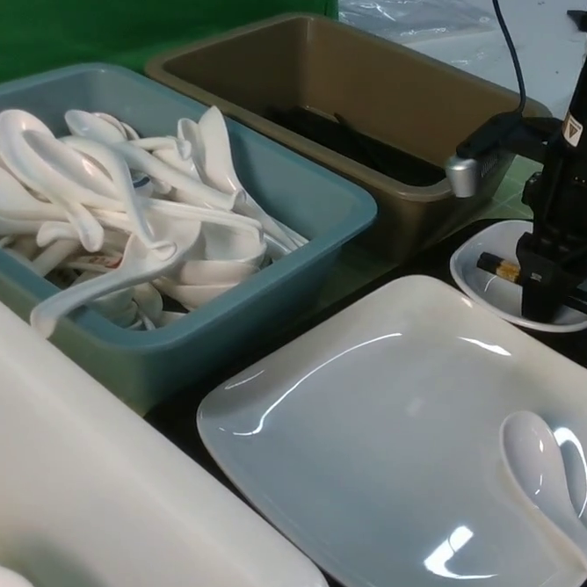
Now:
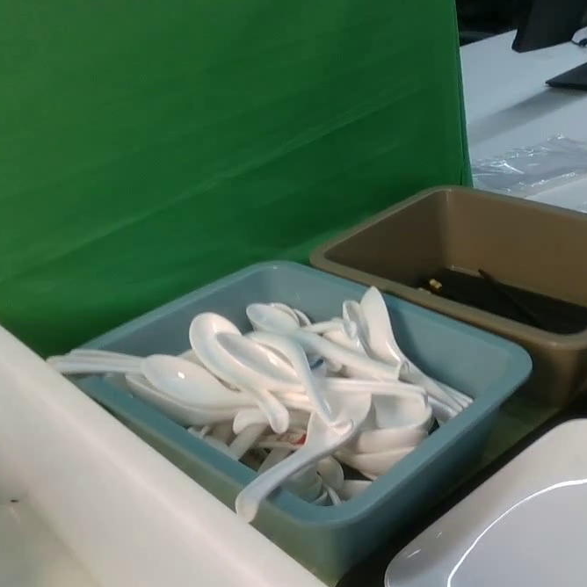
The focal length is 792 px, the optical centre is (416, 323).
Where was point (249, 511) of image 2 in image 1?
[45, 327]
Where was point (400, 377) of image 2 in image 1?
[234, 208]
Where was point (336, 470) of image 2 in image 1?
[155, 299]
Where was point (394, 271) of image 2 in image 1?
[242, 97]
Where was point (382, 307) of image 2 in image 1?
[223, 130]
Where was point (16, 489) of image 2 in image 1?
out of view
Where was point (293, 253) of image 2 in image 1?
[126, 59]
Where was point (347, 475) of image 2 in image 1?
[167, 306]
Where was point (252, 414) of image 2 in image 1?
[60, 227]
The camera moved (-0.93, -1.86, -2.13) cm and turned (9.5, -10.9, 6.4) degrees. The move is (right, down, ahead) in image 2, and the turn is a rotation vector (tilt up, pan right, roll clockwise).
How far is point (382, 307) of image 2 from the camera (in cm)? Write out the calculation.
Same point in image 1: (223, 130)
Lens distortion: small
Without the rotation = (223, 130) rotated by (-9.5, 10.9, -6.4) degrees = (368, 282)
Parallax in y = 282 − 307 = -25 px
Pixels from centre = 282 − 323 = -41 px
Depth = (focal length × move down − pixels from centre × move ahead) ÷ parallax = (792 × (-1.86) − (-41) × (-2.13)) ÷ (-25) = (-1473.12 − 87.33) ÷ (-25) = -1560.45 ÷ (-25) = 62.4 cm
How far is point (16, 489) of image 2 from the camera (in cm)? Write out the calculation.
Same point in image 1: out of view, so can't triangulate
Depth ≈ 59.5 cm
